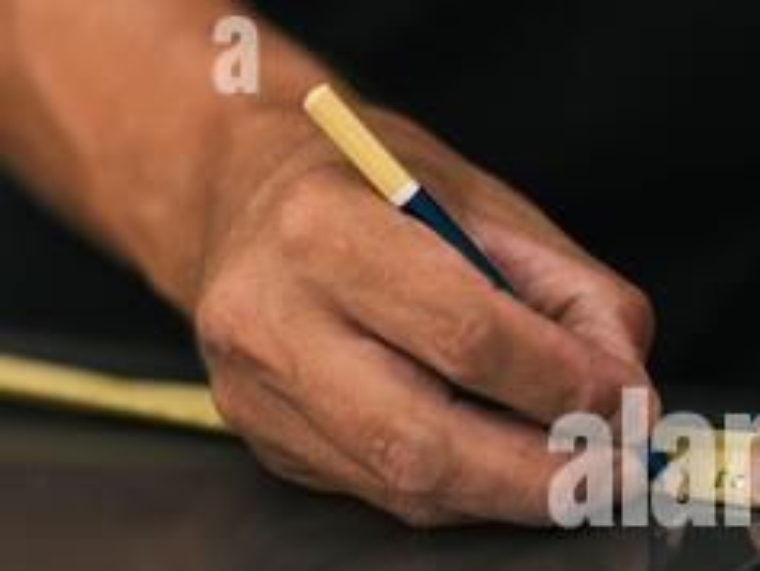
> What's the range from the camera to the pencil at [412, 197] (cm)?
~76.9 cm.
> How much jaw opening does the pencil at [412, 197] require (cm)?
~0.7 cm.
